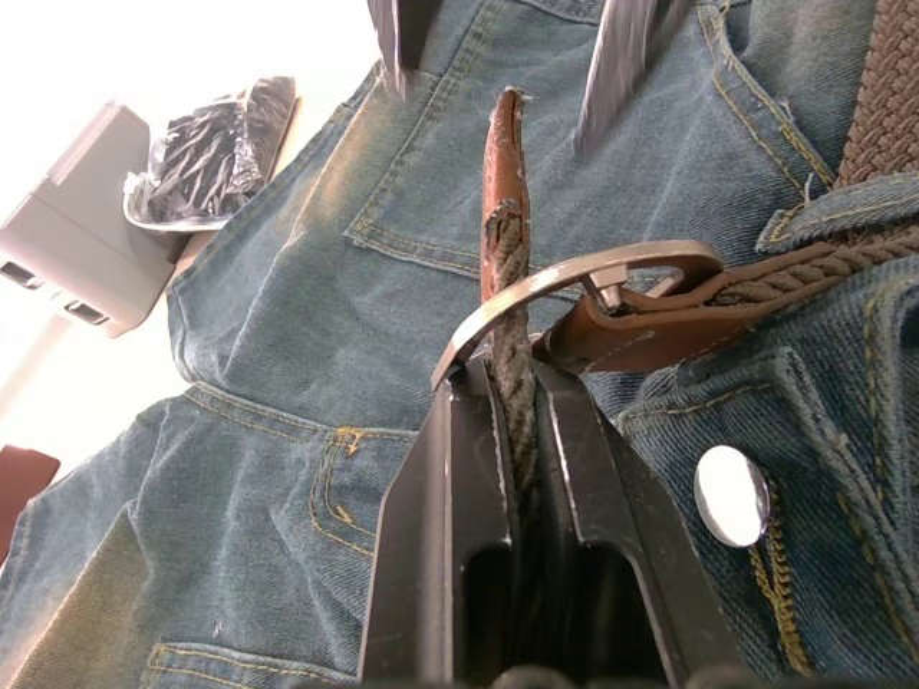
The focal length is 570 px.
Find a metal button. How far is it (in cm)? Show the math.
Pixel: (733, 491)
Opposite edges: (731, 448), (731, 546)
Size in the image = 546 - 448 = 98 px
Physical size ≈ 1.6 cm
Distance from the camera = focal length · physical size / size in the image = 570 · 1.6 / 98 = 9.3 cm
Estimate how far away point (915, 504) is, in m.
0.077
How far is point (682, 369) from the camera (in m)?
0.110
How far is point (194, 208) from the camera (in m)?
0.452
